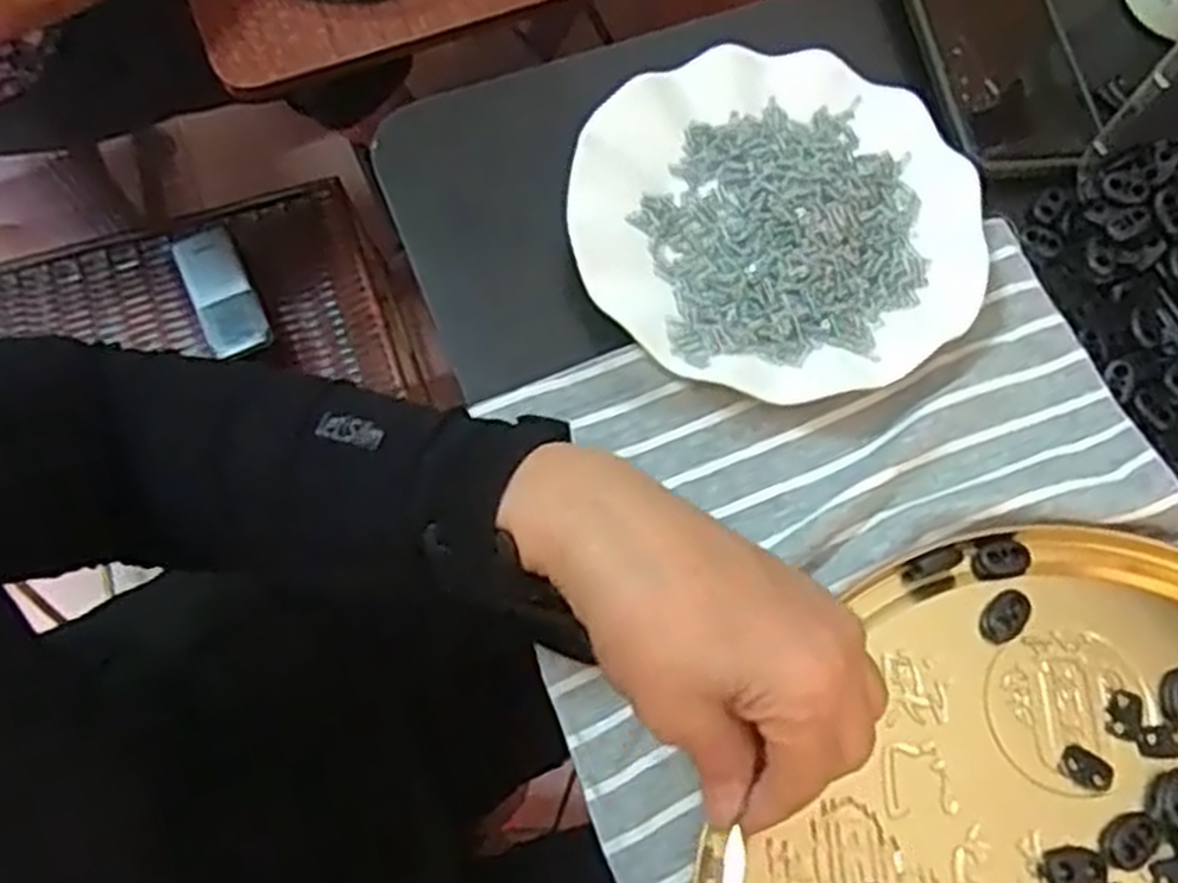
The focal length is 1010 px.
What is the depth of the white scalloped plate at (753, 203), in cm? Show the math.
Edge pixels: (566, 225), (984, 225)
Real span ≈ 19.0 cm
Span in the image = 984 − 566 = 418 px
Depth = focal length × real span ÷ span in the image = 1010 × 19.0 ÷ 418 = 45.9 cm
